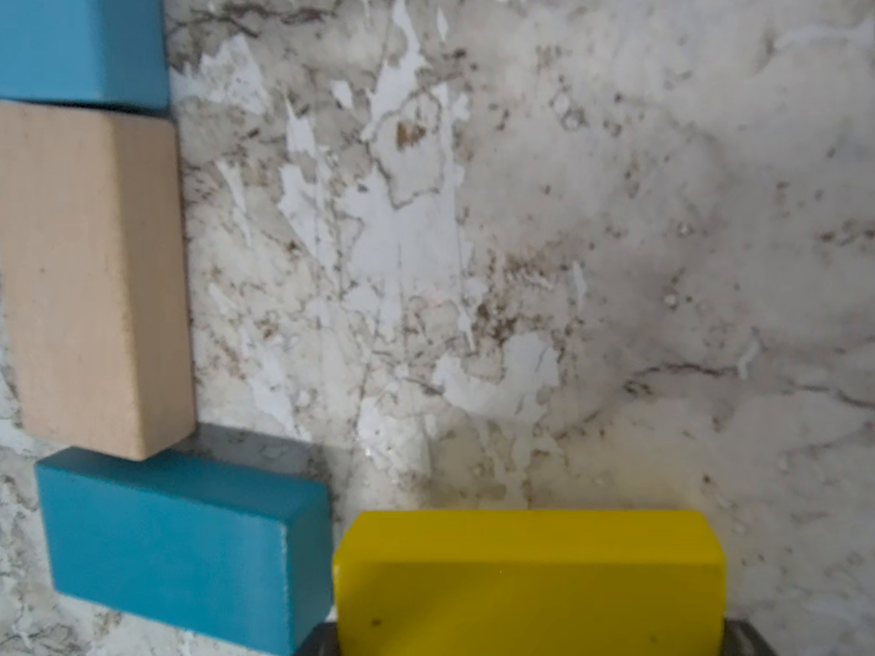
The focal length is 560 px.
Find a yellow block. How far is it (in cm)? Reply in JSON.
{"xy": [544, 620], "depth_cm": 8.5}
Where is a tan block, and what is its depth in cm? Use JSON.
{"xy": [80, 169], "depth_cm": 9.6}
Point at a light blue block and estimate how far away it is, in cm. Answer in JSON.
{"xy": [181, 539], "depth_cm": 10.9}
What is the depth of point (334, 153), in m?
0.10
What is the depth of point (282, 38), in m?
0.10
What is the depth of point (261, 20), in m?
0.10
